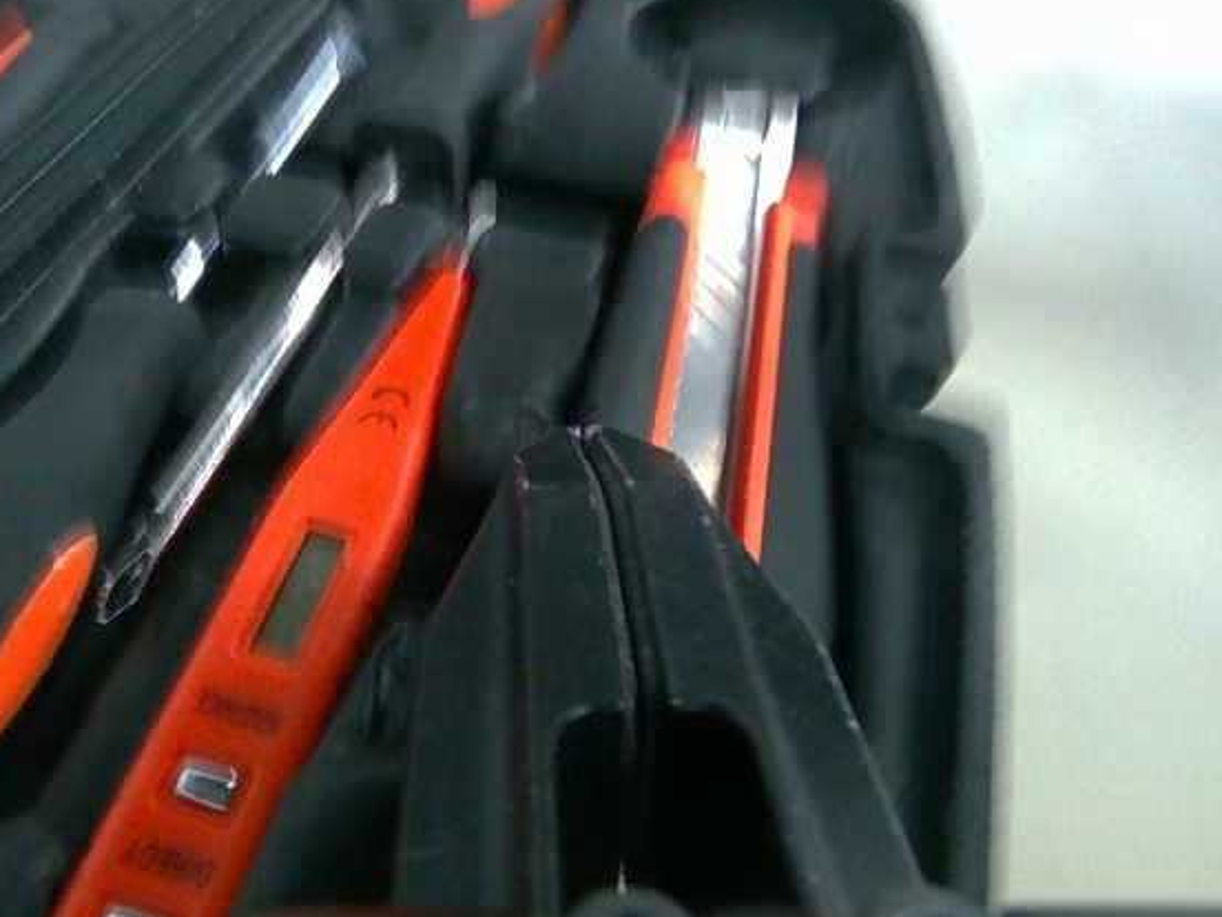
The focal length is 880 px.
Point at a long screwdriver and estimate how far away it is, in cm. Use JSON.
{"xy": [167, 862], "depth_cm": 8.4}
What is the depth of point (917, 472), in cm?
11.2
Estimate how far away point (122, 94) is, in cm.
15.3
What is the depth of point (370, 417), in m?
0.117
